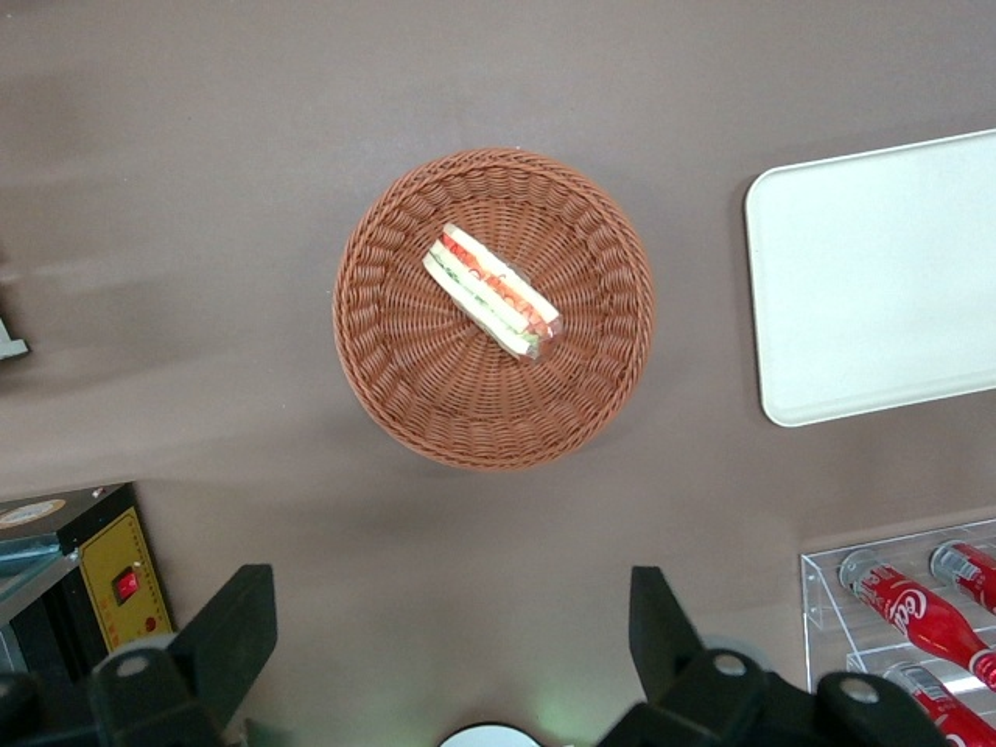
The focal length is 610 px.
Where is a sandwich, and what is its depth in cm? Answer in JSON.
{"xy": [490, 290], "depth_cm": 50.4}
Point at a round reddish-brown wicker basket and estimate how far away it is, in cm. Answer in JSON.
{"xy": [403, 358], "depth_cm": 59.7}
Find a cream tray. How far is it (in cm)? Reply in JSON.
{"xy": [887, 280], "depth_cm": 61.7}
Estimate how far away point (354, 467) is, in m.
0.63
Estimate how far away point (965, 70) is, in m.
0.58
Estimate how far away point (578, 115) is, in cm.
57.0
